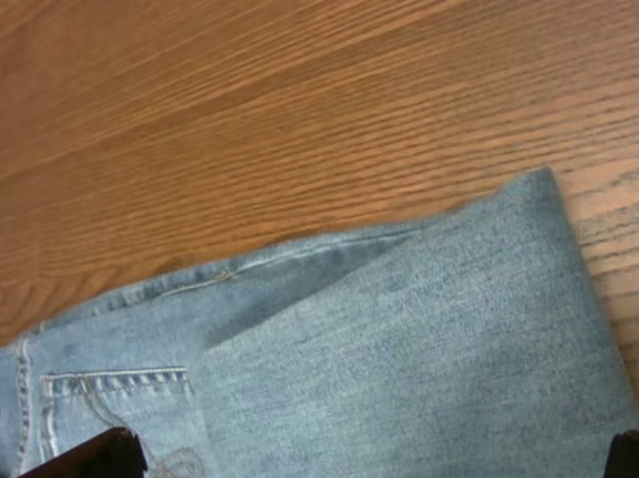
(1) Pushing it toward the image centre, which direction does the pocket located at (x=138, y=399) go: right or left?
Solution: right
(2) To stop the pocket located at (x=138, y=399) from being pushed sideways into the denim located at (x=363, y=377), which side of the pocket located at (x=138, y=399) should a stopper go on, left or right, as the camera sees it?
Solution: right
